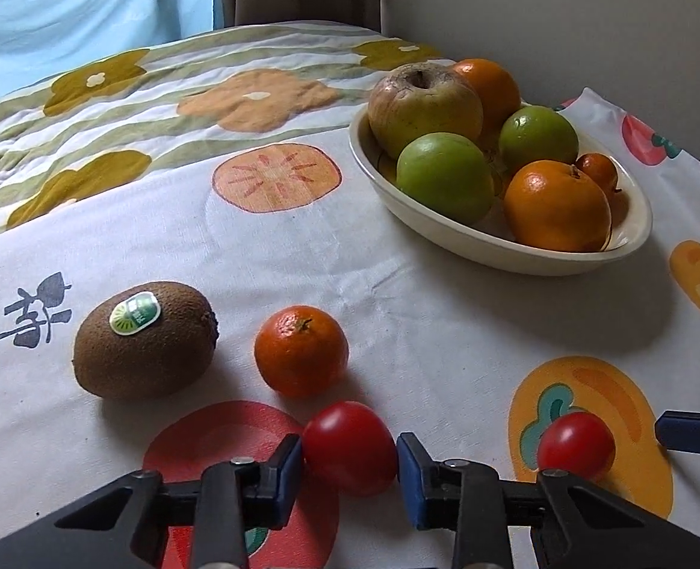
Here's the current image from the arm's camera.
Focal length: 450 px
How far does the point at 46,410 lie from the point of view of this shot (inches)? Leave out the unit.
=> 6.4
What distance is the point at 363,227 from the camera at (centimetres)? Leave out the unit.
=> 25.2
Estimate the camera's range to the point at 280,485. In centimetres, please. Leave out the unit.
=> 10.3
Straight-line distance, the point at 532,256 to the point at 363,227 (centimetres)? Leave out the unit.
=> 9.6
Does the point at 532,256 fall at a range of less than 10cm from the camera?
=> no
